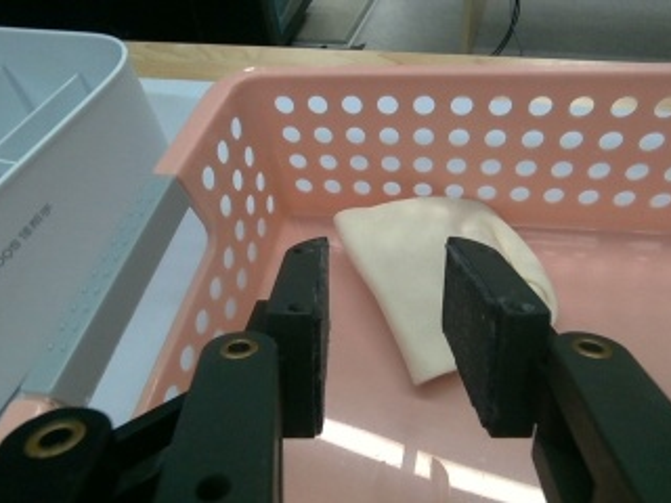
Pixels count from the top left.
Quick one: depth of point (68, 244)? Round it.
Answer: 22 cm.
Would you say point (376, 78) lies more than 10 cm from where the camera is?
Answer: Yes.
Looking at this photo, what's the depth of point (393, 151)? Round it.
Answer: 21 cm.
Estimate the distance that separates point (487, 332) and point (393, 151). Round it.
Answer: 14 cm.
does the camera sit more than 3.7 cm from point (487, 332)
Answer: Yes.
